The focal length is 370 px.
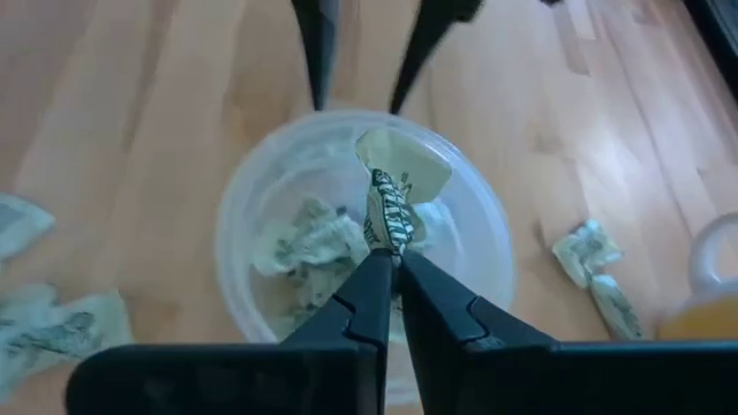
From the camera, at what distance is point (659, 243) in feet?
0.921

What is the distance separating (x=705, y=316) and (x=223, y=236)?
267mm

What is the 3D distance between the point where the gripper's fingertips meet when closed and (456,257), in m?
0.054

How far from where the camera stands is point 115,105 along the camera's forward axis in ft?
0.713

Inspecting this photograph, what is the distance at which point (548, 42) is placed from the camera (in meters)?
0.351

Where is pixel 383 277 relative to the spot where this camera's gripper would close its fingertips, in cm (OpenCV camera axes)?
(-0.7, -0.2, -2.3)

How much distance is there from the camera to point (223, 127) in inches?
9.01

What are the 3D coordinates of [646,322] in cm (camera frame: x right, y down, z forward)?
(18.7, 7.8, 24.9)

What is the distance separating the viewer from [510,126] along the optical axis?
0.292m

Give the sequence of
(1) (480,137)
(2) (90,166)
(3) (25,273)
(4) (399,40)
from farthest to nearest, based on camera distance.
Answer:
(4) (399,40), (1) (480,137), (2) (90,166), (3) (25,273)

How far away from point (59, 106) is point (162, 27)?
0.083m

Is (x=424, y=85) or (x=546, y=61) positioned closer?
(x=424, y=85)

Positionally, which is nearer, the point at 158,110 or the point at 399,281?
the point at 399,281

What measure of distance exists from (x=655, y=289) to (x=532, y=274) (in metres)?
0.100

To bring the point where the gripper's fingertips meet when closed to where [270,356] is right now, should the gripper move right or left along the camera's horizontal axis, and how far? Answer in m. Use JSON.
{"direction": "left", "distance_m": 0.019}

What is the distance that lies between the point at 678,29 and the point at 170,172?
0.542 metres

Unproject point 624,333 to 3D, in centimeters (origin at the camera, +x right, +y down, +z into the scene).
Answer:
(15.9, 7.9, 22.9)

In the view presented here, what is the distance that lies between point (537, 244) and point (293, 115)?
0.603 feet

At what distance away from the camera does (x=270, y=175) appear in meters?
0.141

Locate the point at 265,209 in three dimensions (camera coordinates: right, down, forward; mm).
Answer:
(-40, 1, 151)

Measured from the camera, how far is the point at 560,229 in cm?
26.2

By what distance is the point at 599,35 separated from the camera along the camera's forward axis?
14.88 inches

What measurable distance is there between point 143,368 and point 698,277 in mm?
310

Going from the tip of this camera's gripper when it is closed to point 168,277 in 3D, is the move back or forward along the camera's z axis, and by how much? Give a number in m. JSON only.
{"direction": "forward", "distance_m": 0.078}

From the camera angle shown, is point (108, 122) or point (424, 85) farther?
point (424, 85)

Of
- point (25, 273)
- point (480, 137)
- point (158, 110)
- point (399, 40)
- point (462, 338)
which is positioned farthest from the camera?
point (399, 40)

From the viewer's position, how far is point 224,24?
0.861 feet
